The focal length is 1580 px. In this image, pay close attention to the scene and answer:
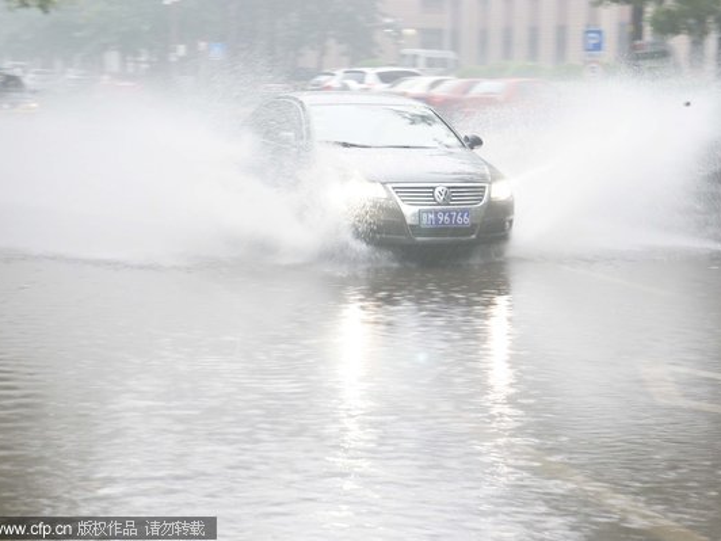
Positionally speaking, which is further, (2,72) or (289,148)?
(2,72)

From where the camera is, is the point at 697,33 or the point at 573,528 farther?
the point at 697,33

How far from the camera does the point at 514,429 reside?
6.99 m

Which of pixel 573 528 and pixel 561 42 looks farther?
pixel 561 42

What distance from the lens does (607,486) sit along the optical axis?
6018 mm

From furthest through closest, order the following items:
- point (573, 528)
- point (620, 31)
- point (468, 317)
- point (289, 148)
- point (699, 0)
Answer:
point (620, 31), point (699, 0), point (289, 148), point (468, 317), point (573, 528)

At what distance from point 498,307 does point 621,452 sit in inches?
172

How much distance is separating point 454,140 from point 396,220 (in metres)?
2.22

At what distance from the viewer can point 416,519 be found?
216 inches

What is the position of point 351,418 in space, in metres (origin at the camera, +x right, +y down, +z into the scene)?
(-0.04, 0.67, 7.15)

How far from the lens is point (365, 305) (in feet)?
35.7

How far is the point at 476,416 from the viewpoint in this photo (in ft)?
23.8

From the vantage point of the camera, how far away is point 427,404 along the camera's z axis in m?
7.50

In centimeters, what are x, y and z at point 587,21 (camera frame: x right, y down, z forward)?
(1067, -1172, 7402)

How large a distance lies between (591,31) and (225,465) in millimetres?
28502

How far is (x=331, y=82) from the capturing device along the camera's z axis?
165ft

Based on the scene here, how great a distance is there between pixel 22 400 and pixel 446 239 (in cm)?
633

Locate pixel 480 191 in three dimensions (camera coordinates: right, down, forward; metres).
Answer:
(1.03, -0.68, 13.59)

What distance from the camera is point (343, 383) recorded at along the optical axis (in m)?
8.00

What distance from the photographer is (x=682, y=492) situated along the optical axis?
234 inches

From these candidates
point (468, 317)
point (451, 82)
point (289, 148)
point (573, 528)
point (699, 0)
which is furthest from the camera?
point (451, 82)

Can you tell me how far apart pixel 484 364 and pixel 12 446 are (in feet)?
9.83

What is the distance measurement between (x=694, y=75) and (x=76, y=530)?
87.1 feet
